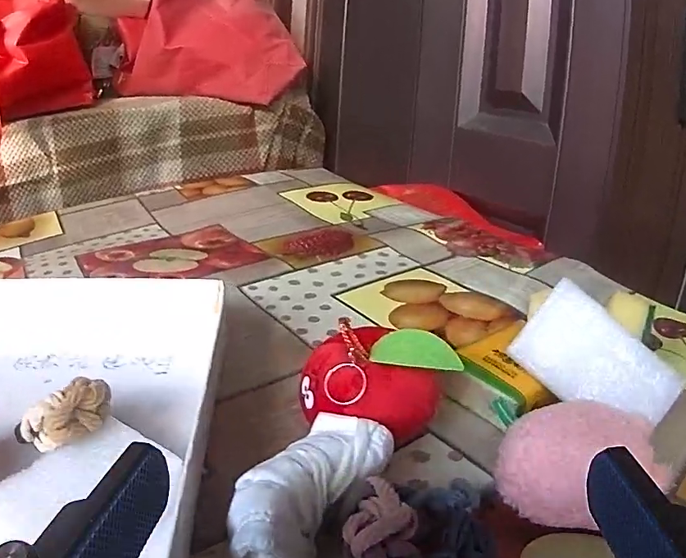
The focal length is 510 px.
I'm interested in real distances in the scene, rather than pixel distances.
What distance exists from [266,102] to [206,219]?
0.935ft

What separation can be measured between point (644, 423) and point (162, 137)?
0.722 metres

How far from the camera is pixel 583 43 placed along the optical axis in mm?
630

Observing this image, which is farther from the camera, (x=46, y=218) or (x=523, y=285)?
(x=46, y=218)

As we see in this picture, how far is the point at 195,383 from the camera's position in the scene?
0.912 ft

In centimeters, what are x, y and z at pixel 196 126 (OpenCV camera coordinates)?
(-22.6, -23.4, 73.1)

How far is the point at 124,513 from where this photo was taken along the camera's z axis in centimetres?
8.5

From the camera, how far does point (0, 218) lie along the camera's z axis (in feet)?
2.026

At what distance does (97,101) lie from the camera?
0.728m

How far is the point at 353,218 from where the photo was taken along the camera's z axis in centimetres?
57.5

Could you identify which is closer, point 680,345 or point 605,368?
point 605,368

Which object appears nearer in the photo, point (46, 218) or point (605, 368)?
point (605, 368)

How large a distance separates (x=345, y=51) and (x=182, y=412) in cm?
74.8

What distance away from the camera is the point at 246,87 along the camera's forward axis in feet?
2.386

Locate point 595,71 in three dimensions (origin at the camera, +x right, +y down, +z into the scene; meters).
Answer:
(0.359, -0.309, 0.626)

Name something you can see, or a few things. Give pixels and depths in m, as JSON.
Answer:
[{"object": "white box", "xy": [74, 311], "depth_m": 0.304}, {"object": "red apple plush", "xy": [385, 393], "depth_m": 0.218}, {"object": "white glove", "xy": [303, 500], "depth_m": 0.161}]

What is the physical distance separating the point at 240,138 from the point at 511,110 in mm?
446

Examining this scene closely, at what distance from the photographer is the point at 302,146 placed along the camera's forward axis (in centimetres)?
83.5
